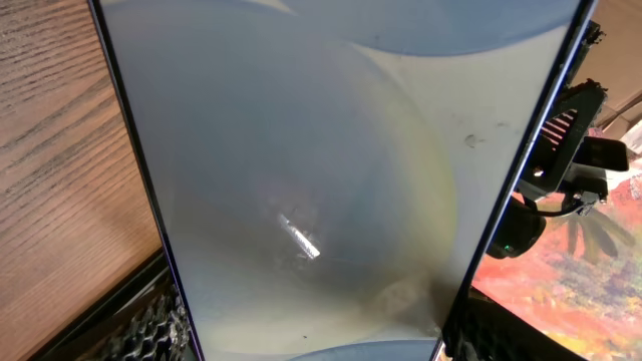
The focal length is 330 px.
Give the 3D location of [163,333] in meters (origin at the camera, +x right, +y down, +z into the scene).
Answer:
(-0.039, 0.037, 0.079)

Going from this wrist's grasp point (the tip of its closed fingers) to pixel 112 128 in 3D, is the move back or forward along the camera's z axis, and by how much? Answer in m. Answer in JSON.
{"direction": "forward", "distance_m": 0.075}

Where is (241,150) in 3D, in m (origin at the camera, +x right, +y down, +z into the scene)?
(-0.017, -0.006, 0.068)

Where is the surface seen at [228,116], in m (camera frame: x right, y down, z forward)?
(-0.018, -0.013, 0.064)

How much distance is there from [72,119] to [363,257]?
5.85 inches

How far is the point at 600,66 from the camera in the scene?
684mm

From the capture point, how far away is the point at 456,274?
8.2cm

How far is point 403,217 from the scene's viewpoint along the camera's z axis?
75 mm

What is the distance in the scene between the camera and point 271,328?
94mm

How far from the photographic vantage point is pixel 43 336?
24.1 cm

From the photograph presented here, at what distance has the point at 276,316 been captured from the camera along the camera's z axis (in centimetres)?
9.1

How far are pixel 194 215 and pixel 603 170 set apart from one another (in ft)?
1.084

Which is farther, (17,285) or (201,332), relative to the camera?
(17,285)

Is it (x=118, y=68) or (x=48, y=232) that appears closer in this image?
(x=118, y=68)

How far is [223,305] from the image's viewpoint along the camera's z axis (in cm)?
8.9

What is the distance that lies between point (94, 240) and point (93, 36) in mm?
144

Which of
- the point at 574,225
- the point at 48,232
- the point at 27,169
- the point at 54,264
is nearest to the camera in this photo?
the point at 27,169

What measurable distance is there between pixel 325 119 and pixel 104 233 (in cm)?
22.2

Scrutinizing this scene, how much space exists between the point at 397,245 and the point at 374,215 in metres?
0.011

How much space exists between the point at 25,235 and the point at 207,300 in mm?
146

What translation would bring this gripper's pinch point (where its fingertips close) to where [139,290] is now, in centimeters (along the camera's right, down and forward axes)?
(-16.5, 6.6, 20.0)

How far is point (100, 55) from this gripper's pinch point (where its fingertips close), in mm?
136

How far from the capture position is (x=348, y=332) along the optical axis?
9.4 cm

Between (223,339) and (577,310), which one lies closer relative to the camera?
(223,339)

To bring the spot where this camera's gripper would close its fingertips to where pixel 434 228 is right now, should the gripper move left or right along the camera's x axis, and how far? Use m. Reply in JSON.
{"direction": "right", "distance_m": 0.027}

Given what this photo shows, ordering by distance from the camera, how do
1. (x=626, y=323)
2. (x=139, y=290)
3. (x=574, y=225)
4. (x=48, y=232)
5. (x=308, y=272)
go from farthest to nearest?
(x=626, y=323)
(x=574, y=225)
(x=139, y=290)
(x=48, y=232)
(x=308, y=272)

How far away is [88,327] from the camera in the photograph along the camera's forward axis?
270mm
